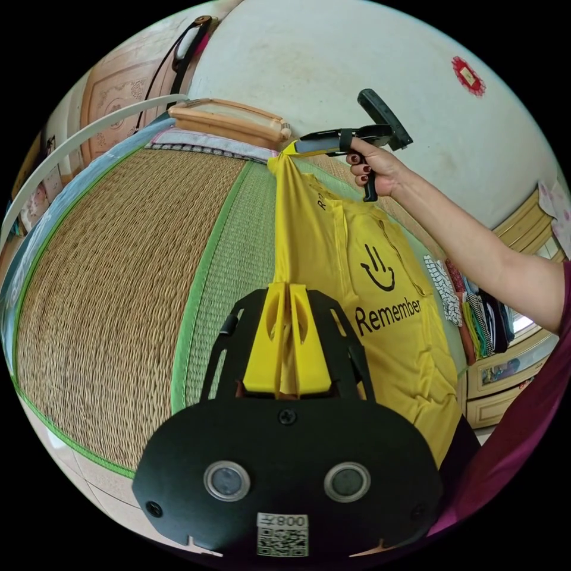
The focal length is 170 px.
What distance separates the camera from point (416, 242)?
1189mm

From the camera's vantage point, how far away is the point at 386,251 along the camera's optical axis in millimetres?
771

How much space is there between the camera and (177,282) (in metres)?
0.294

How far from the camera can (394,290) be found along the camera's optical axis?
0.651 meters

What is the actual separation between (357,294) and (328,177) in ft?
2.525

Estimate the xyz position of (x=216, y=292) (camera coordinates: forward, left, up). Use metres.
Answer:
(0.322, 0.147, -0.003)

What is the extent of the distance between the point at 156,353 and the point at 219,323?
0.436ft

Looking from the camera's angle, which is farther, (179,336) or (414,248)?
(414,248)

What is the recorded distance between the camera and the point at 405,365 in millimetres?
489

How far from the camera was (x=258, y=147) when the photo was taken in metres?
0.619

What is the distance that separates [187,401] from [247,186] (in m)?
0.627

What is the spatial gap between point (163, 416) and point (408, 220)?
2.041 m

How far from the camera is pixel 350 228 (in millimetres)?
689

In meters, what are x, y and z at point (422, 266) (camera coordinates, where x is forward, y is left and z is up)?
(1.046, -1.046, 0.191)

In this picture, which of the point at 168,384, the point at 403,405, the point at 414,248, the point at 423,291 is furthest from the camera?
the point at 414,248

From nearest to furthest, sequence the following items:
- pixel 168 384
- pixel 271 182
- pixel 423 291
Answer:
1. pixel 168 384
2. pixel 271 182
3. pixel 423 291

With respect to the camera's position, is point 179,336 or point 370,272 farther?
point 370,272

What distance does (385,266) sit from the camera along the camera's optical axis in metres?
0.700

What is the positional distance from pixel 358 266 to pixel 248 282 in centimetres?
42.2

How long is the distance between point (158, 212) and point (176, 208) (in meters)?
0.050

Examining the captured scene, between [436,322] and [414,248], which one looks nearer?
[436,322]

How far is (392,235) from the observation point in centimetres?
88.8

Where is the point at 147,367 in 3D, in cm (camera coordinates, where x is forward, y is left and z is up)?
(21.0, 24.4, -13.3)
